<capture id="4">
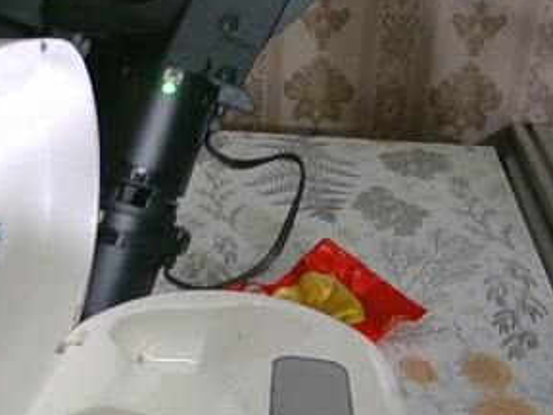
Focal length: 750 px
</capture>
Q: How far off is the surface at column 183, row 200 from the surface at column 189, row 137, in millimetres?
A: 318 mm
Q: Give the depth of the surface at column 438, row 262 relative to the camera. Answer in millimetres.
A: 539 mm
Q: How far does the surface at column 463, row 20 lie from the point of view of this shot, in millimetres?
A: 705 mm
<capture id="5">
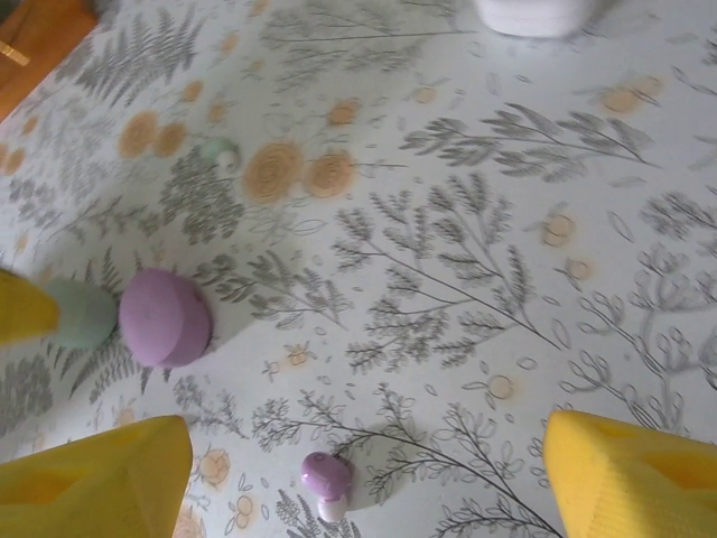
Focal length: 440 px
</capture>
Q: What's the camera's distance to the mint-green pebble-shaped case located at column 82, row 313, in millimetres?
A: 258 mm
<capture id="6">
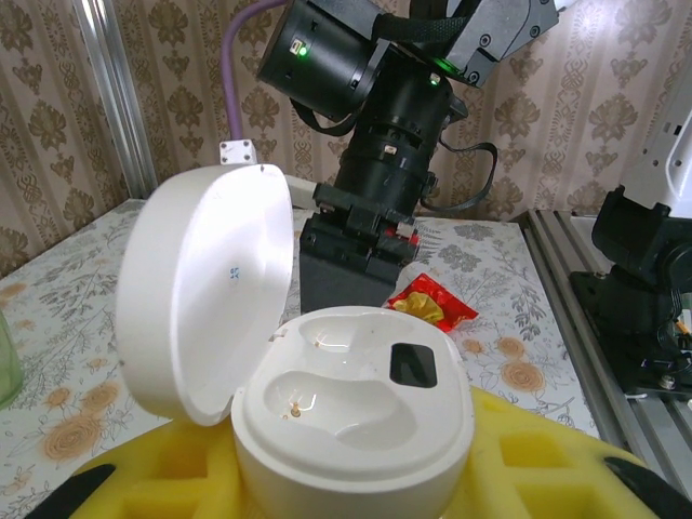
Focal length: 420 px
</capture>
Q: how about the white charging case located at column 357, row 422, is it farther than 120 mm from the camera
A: no
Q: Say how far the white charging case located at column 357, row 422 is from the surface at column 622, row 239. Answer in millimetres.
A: 410 mm
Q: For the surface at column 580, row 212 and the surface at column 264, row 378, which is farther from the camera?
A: the surface at column 580, row 212
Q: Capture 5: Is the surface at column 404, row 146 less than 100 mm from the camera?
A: no
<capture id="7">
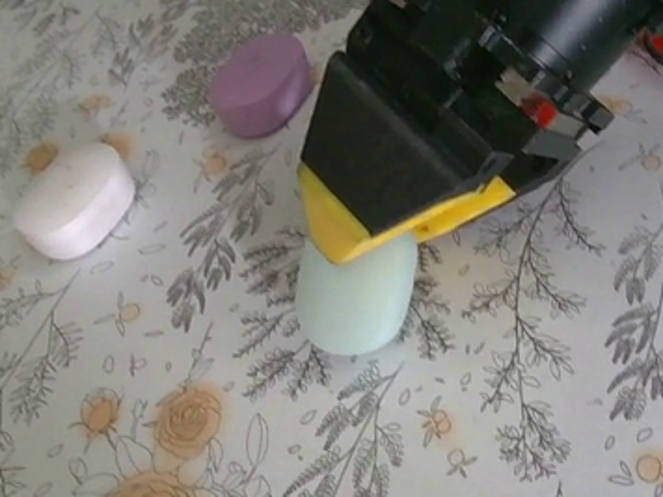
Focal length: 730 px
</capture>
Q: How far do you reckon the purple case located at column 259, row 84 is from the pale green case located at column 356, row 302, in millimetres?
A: 146 mm
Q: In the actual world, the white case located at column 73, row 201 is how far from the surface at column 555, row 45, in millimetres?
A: 230 mm
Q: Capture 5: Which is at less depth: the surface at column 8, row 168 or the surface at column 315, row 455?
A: the surface at column 315, row 455
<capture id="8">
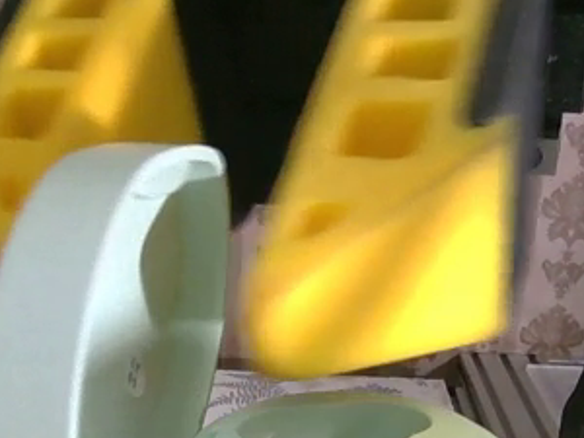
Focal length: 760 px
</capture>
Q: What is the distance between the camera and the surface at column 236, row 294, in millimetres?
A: 740 mm
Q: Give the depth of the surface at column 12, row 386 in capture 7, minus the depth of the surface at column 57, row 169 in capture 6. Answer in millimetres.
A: -335 mm
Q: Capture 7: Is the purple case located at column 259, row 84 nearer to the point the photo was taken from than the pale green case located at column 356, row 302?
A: no
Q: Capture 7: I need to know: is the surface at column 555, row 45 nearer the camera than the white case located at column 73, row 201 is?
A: yes
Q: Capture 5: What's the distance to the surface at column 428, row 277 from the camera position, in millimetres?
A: 197 mm
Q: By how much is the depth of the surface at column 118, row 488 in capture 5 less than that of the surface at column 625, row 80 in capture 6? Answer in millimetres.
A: 540 mm
